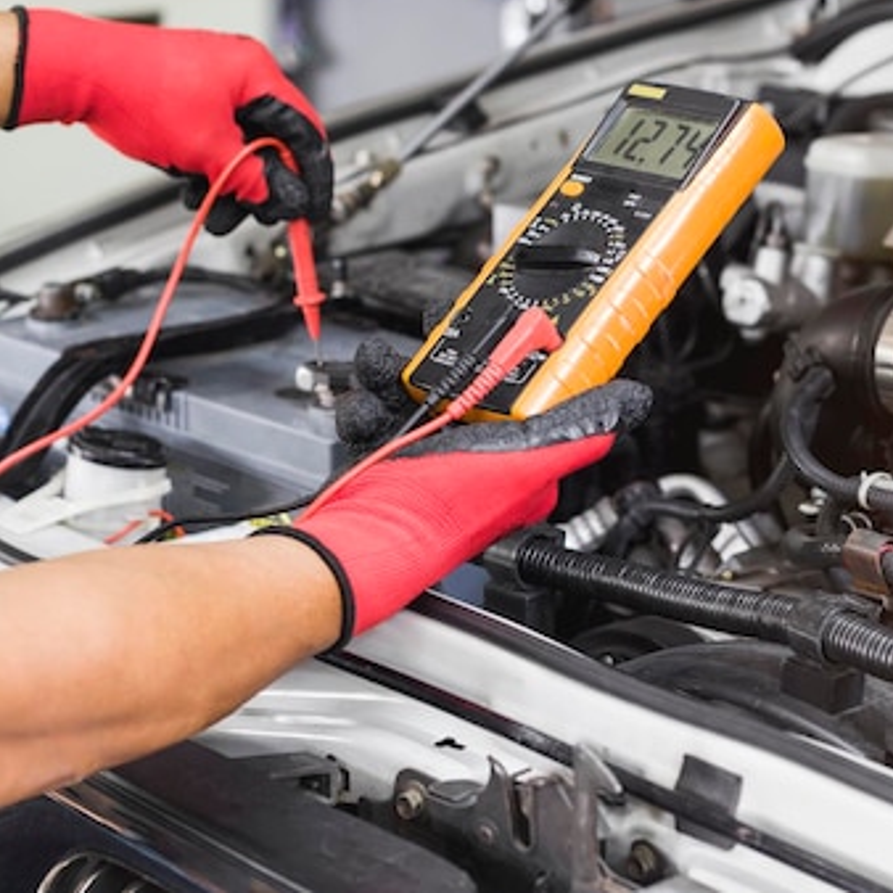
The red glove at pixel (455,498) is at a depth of 4.7 ft.
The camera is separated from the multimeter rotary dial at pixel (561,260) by 5.2 ft.
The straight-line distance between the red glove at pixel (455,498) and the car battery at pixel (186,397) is 1.2 ft.
